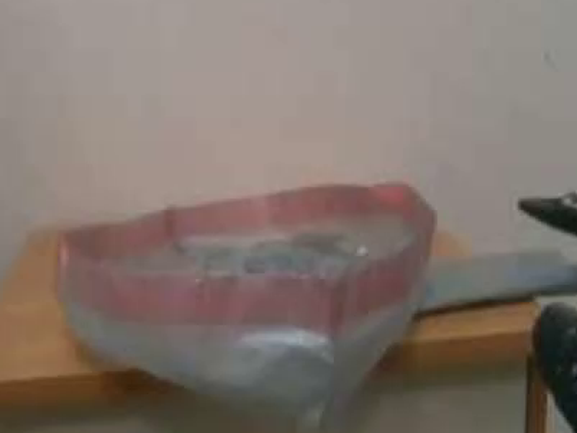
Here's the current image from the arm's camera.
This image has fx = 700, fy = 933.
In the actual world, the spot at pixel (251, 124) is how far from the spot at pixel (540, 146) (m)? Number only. 0.325
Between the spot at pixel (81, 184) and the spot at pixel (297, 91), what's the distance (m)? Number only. 0.241
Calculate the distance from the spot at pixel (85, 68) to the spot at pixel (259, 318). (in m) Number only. 0.411
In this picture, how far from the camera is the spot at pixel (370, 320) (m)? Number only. 0.398
